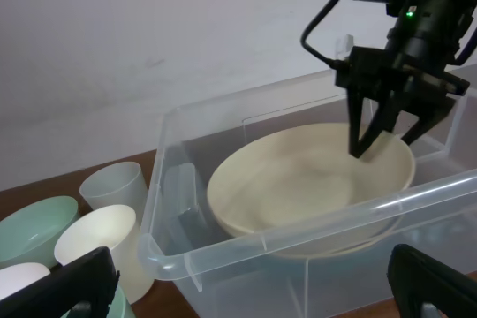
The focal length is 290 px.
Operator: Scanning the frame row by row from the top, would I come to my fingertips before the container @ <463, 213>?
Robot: no
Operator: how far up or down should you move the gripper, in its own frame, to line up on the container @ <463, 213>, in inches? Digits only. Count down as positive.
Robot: 2.0
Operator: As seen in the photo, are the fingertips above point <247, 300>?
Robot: yes
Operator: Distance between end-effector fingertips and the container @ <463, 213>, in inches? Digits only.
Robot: 7.2
